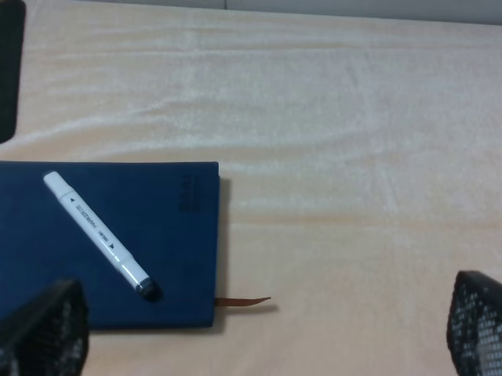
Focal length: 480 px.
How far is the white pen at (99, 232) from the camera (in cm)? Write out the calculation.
True size ≈ 1.5 cm
Edges: (91, 240), (106, 227)
Size in the image = √((106 − 91)² + (240 − 227)²) = 20 px
Depth = focal length × true size ÷ size in the image = 480 × 1.5 ÷ 20 = 36.0 cm
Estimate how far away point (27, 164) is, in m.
0.446
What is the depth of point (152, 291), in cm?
36.8
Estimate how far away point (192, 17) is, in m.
0.626
